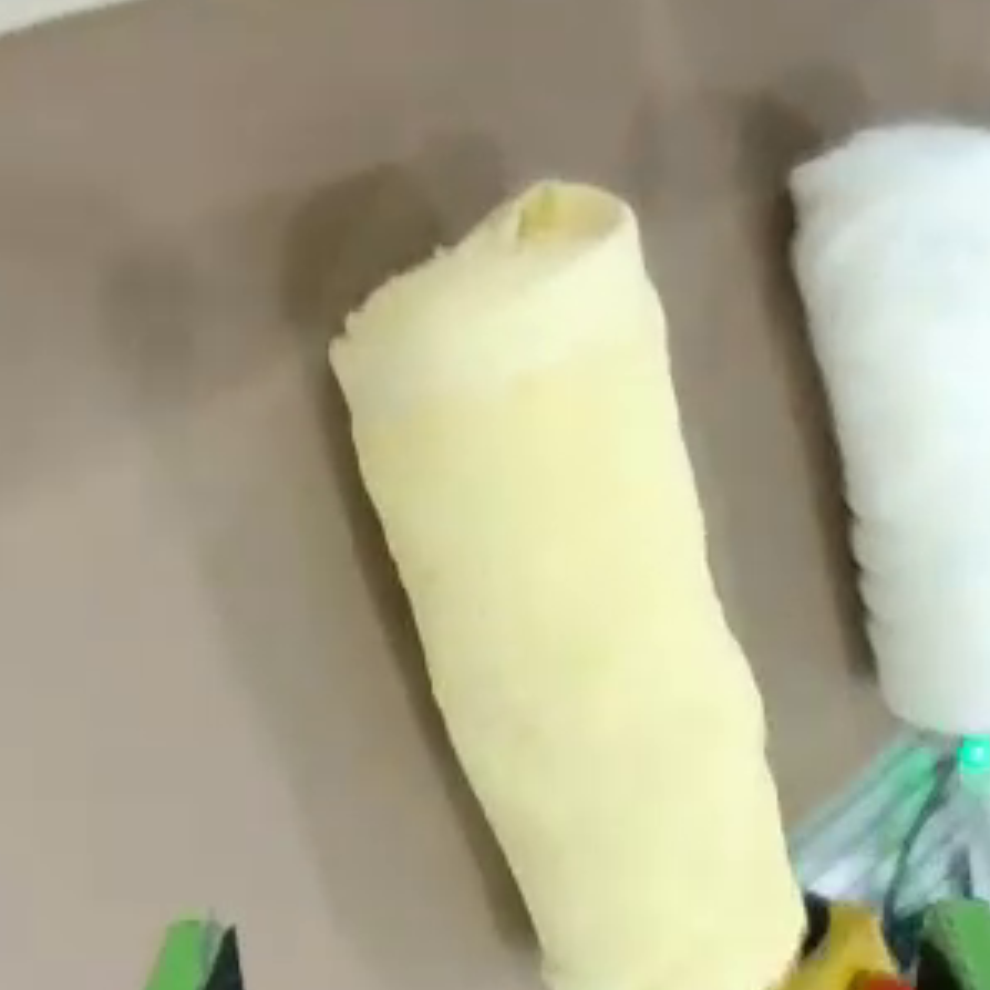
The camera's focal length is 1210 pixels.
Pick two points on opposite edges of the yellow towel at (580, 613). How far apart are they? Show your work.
Real size ≈ 7.2 cm
Endpoints: (427, 654), (710, 579)
Size in pixels = √((710 − 427)² + (654 − 579)²) = 293 px
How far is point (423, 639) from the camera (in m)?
0.304
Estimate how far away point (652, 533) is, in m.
0.281
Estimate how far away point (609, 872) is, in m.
0.304
